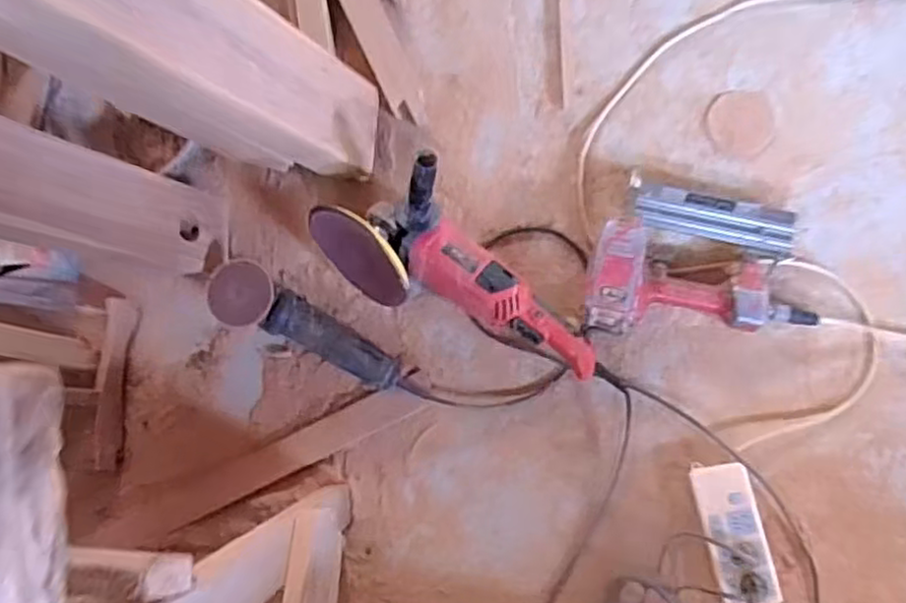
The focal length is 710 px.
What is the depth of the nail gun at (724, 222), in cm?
99.3
